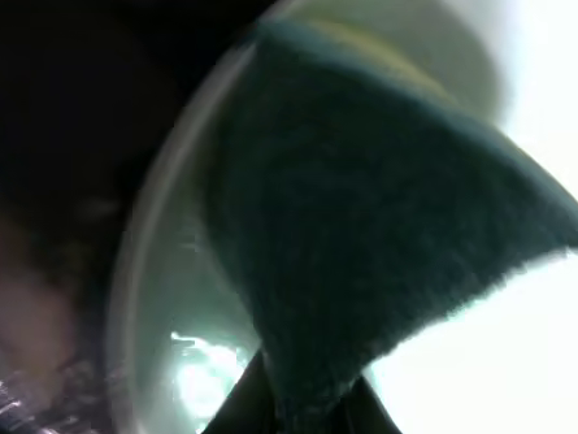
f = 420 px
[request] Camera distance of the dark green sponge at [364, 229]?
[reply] 3.1 inches
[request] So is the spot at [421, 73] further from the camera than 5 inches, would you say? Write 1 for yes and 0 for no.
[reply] 0
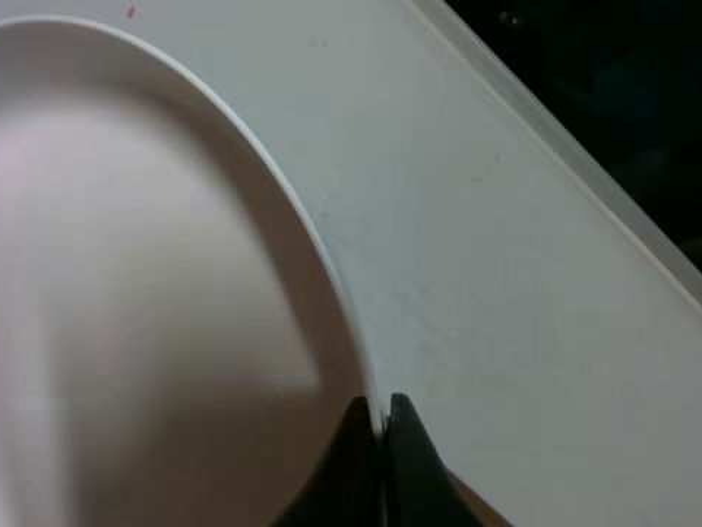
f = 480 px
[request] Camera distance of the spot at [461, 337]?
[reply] 21.0 inches
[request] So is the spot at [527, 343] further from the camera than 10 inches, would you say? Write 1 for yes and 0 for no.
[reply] 1
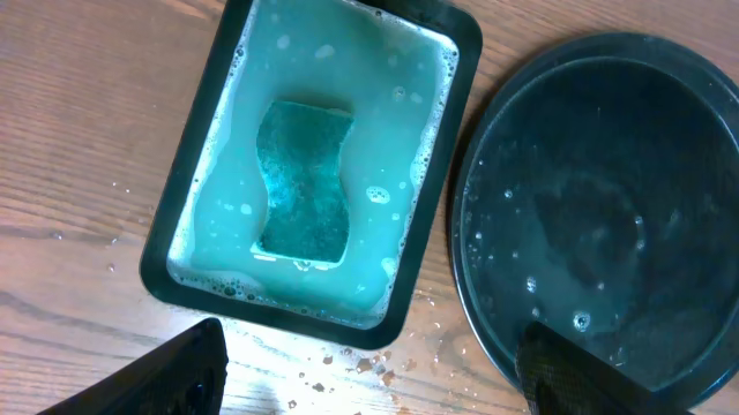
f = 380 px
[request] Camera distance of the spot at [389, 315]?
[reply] 12.4 inches
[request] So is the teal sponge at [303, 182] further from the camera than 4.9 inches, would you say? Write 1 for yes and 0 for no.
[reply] 1
